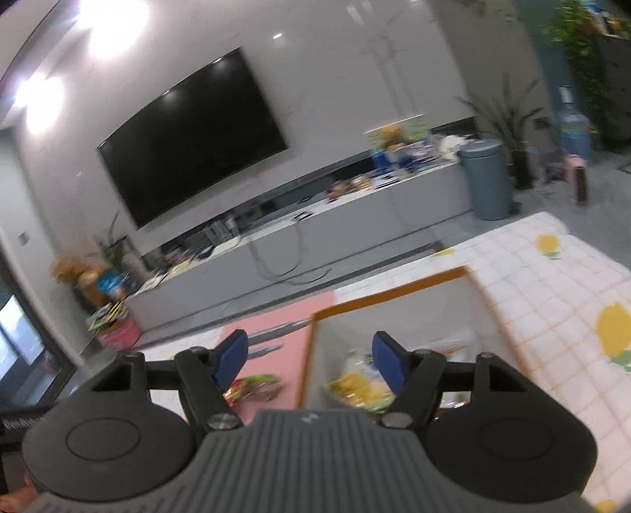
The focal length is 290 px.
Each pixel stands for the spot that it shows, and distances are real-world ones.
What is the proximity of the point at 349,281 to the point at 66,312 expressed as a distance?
8.472ft

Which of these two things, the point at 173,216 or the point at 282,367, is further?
the point at 173,216

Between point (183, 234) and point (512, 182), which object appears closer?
point (512, 182)

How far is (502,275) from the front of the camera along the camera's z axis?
43.3cm

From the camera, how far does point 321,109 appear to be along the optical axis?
1.54 m

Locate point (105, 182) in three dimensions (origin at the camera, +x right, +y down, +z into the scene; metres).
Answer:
(-1.526, -0.610, 1.718)

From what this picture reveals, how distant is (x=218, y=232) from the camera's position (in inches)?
71.87

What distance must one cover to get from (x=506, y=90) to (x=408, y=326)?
1.67 meters

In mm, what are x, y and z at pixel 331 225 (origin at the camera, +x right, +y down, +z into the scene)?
(97, -217, 1580)

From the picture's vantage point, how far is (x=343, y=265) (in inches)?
64.04

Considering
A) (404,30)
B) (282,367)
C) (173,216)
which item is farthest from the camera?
(173,216)

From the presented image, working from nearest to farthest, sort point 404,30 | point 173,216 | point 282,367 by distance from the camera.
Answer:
point 282,367 < point 404,30 < point 173,216

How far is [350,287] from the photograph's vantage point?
0.62 meters

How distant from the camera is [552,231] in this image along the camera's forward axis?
45.0 cm

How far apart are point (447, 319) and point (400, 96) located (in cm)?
157.5

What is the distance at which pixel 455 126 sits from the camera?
1.53 metres

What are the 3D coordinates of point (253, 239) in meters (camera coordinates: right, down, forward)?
(-0.332, -0.144, 1.634)

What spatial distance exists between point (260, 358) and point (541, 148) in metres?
2.24

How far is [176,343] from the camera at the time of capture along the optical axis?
0.72 meters

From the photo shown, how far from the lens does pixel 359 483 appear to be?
1.66 inches

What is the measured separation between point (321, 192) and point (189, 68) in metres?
1.17

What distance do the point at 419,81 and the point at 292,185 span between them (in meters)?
1.02

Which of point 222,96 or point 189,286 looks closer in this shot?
point 222,96
